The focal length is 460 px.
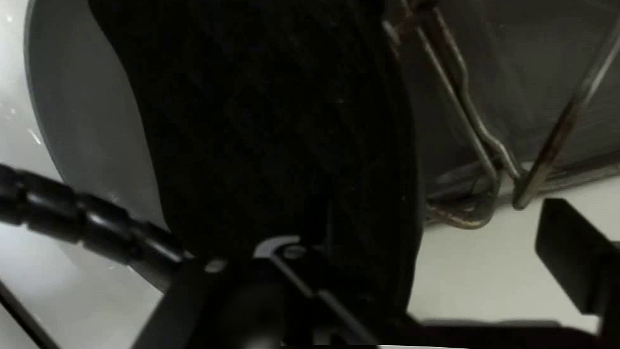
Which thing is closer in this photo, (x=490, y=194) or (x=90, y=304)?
(x=490, y=194)

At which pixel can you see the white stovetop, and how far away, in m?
(484, 270), 0.265 m

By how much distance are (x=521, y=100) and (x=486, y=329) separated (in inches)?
6.41

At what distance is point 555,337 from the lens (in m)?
0.089

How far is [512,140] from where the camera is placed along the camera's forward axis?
23.3 centimetres

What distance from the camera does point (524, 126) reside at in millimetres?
228

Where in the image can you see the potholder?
[268, 100]

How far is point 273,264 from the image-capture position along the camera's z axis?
0.117m

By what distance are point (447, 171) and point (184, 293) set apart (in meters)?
0.181

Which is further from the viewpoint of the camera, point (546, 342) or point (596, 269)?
point (596, 269)

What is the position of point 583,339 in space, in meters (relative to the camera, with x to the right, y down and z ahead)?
(0.054, 0.033, 0.088)

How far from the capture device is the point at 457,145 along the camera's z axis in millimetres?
240

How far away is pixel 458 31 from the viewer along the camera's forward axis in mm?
221

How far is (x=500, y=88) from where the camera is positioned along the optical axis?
0.739 feet

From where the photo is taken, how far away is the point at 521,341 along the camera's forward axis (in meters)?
0.088

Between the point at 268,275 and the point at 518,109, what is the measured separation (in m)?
0.169

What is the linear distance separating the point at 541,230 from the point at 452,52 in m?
0.099

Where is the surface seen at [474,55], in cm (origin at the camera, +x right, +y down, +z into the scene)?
(8.2, -5.9, 22.3)

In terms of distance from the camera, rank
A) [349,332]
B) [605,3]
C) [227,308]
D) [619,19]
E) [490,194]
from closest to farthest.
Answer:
1. [349,332]
2. [227,308]
3. [619,19]
4. [605,3]
5. [490,194]
